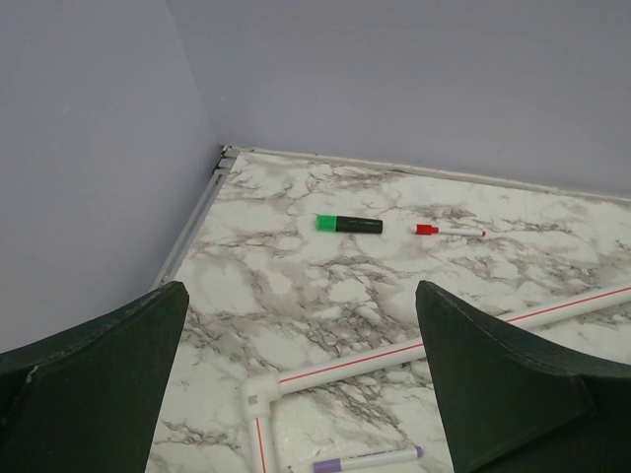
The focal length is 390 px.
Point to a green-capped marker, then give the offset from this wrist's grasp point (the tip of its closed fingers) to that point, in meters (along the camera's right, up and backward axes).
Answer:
[348, 224], offset (0.054, 0.046, -0.460)

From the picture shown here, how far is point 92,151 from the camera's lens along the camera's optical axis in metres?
0.47

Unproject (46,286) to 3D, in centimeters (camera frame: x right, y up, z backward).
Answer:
(-31.0, -5.1, -43.6)

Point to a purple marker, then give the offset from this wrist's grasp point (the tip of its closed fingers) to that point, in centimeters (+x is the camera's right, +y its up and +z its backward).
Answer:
(365, 458), offset (5.9, -22.5, -28.0)

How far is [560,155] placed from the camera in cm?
60.1

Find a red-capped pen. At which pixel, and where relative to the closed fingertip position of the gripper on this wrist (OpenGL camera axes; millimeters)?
[449,232], offset (209, 33, -451)

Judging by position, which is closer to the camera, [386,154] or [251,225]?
[251,225]

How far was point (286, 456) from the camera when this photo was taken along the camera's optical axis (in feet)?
1.44

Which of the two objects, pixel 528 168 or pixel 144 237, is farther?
pixel 528 168

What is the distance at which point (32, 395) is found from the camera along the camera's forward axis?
6.9 centimetres

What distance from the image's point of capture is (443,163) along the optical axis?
0.67 meters

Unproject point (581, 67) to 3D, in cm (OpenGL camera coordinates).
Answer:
(33.8, 22.4, -49.2)

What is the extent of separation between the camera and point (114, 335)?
9.7cm

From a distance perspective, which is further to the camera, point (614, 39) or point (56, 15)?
point (614, 39)

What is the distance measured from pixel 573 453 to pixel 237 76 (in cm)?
67.2

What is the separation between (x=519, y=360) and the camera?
2.91 inches

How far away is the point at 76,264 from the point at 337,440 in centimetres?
38.0

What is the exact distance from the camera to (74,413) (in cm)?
8.2

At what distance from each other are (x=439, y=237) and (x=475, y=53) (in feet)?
0.86

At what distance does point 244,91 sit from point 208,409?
49.7 cm
